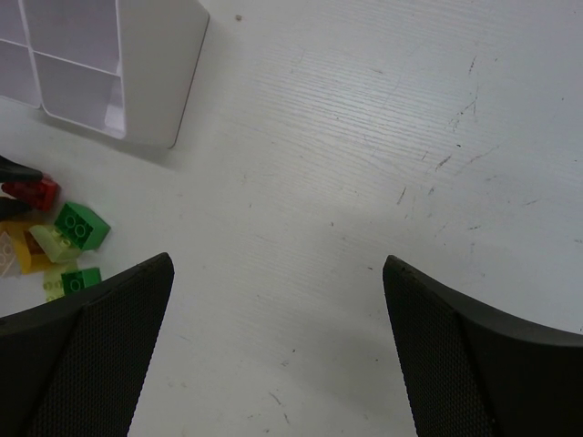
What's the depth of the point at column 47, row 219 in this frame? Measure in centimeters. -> 41.6
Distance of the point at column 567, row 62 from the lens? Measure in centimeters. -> 27.1
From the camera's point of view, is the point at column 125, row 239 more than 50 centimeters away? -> No.
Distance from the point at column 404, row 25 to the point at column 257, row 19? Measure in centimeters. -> 13.6
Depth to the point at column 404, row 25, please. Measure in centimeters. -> 30.1
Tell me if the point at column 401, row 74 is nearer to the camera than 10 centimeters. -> No.
